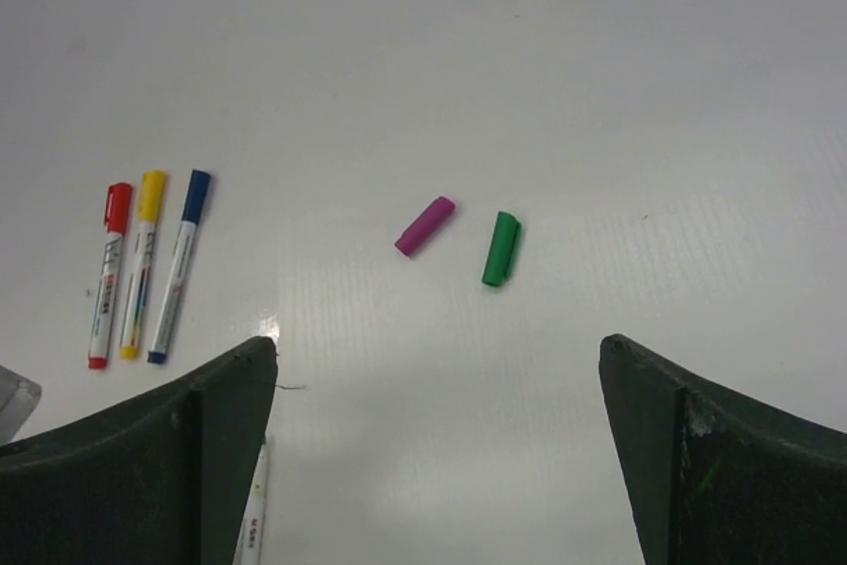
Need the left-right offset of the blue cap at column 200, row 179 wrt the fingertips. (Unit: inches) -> From here, 6.7 in left.
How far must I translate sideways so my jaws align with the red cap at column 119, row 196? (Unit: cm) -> Something like 23.9 cm left.
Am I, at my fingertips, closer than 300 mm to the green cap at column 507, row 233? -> yes
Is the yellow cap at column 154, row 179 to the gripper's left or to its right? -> Left, judging by the image.
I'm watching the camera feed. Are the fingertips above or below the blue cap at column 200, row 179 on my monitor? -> The fingertips appear below the blue cap at column 200, row 179 in the image.
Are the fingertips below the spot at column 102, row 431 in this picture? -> No.
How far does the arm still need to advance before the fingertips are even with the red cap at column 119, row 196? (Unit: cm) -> Around 22.9 cm forward.
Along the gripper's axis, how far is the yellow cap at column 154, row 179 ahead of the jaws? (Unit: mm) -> Estimated 234 mm.
